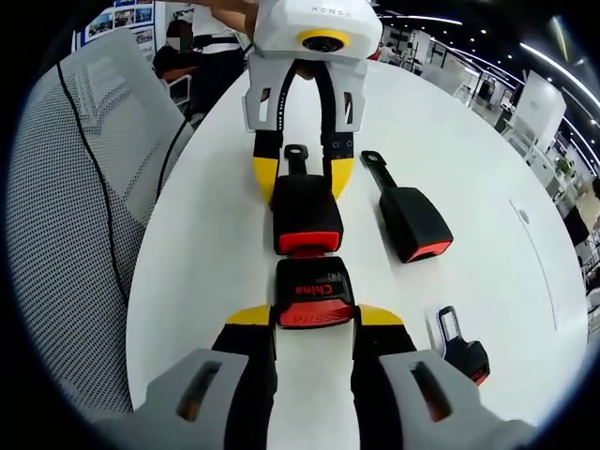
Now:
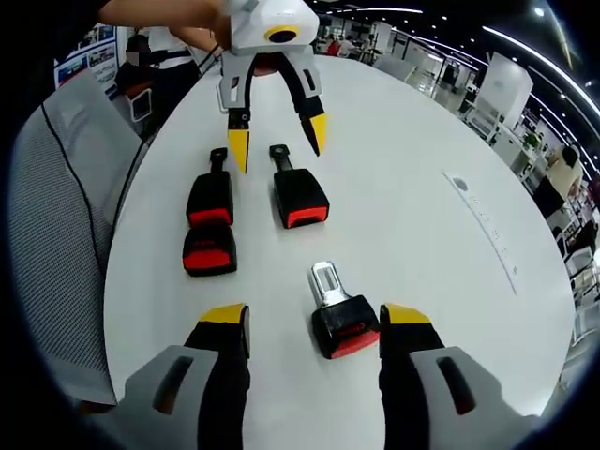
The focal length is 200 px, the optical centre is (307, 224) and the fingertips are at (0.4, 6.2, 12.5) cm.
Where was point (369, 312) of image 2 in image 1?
[486, 360]
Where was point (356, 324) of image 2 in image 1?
[477, 371]
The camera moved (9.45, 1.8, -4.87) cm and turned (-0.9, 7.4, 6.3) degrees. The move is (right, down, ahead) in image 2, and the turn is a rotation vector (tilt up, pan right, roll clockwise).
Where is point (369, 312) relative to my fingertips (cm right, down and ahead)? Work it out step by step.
Same point in image 1: (486, 360)
Lens distortion: too large to triangulate
Depth ≈ 14.6 cm
Right of the camera ≈ 5.1 cm
Down from the camera ≈ 7.2 cm
Offset = (right, down, depth) − fingertips = (5.1, 7.2, 14.6) − (0.4, 6.2, 12.5) = (4.7, 1.0, 2.1) cm
Would closing now pinch that exact spot? no
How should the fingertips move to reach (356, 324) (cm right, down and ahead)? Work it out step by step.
Same point in image 1: (477, 371)
Lens distortion: too large to triangulate
Depth ≈ 13.8 cm
Right of the camera ≈ 3.9 cm
Down from the camera ≈ 7.8 cm
Offset = (right, down, depth) − fingertips = (3.9, 7.8, 13.8) − (0.4, 6.2, 12.5) = (3.5, 1.6, 1.3) cm
Would closing now pinch that exact spot? maybe
